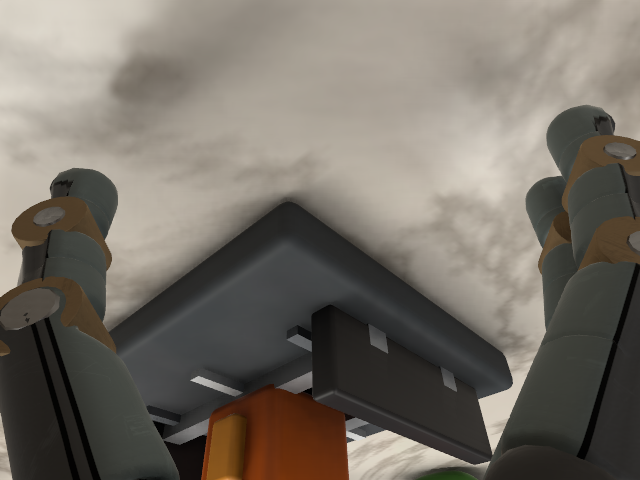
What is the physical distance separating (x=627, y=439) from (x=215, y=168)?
0.413ft

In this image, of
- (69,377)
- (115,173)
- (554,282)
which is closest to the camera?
(69,377)

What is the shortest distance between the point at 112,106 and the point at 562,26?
121 mm

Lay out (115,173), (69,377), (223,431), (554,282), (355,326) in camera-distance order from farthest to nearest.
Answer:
(223,431) > (355,326) > (115,173) > (554,282) > (69,377)

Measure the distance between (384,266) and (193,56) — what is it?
107 mm

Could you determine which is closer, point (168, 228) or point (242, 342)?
point (168, 228)

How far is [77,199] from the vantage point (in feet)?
0.34

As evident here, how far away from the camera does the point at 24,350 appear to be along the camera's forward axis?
7.1cm

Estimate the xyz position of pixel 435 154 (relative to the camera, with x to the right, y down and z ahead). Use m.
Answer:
(0.036, -0.027, 0.145)

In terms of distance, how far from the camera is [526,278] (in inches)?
7.69

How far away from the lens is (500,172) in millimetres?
151

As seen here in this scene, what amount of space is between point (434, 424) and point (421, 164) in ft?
0.34

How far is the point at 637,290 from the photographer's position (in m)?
0.06

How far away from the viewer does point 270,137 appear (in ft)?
0.45

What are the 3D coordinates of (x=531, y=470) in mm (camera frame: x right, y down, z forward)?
(22, 23, 47)

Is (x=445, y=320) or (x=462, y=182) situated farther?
(x=445, y=320)

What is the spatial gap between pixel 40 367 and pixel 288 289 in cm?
9.7

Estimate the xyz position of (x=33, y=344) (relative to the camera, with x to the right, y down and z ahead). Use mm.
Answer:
(-45, 16, 71)

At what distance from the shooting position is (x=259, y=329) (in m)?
0.18

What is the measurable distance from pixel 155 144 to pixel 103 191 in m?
0.03

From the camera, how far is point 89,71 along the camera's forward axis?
0.397 feet

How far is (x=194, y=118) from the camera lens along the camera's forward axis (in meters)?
0.13

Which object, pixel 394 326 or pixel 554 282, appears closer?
pixel 554 282
